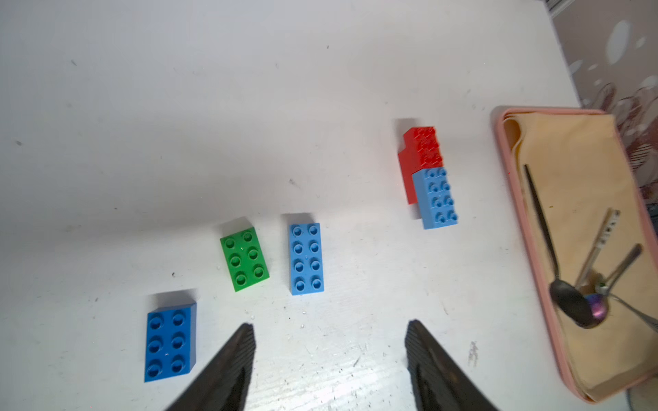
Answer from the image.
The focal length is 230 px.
Q: Would pushing the red plastic brick @ (419, 156) away from the green brick @ (241, 246) send it rightward in this image?
A: Yes.
Q: If a divider is placed between the green brick @ (241, 246) and the red plastic brick @ (419, 156), on which side of it in the image does the green brick @ (241, 246) end up, left or right?
A: Left.
